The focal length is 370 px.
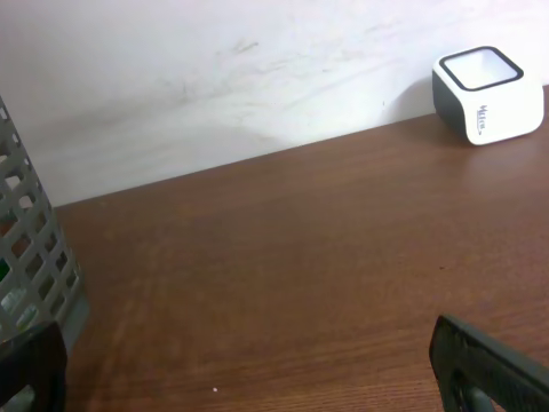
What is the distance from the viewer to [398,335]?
0.280 metres

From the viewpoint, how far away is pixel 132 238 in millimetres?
505

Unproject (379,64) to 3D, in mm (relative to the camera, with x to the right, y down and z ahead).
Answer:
(154, -210, 562)

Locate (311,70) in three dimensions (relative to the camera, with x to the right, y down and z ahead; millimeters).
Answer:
(55, -204, 564)

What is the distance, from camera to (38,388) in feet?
0.263

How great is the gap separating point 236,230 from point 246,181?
0.129m

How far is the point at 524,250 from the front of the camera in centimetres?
32.2

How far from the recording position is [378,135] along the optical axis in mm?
580

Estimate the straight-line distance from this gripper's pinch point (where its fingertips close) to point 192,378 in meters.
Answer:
0.227

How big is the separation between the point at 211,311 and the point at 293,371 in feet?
0.345

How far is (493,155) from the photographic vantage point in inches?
17.98

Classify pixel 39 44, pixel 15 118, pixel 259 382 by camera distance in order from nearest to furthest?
1. pixel 259 382
2. pixel 39 44
3. pixel 15 118

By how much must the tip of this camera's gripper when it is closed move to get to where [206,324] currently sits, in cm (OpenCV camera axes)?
(-5.5, 7.4, 24.0)

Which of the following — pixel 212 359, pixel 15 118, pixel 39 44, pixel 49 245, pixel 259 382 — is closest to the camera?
pixel 259 382

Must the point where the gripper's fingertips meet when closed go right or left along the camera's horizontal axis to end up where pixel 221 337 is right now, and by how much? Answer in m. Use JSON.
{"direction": "left", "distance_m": 0.039}

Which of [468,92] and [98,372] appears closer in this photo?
[98,372]

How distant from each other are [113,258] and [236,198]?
182mm

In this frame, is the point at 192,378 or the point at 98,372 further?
the point at 98,372

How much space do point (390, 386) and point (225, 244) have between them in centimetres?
24.1

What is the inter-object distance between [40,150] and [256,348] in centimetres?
55.8

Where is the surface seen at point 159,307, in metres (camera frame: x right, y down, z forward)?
(-0.117, 0.103, 0.369)

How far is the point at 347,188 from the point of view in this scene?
47.6 cm

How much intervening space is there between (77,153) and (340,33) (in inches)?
18.74

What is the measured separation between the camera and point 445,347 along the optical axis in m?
0.091

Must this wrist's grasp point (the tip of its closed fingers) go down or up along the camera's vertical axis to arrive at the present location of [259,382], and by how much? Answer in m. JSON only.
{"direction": "down", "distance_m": 0.096}

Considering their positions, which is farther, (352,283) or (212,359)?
(352,283)

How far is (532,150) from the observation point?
0.445 m
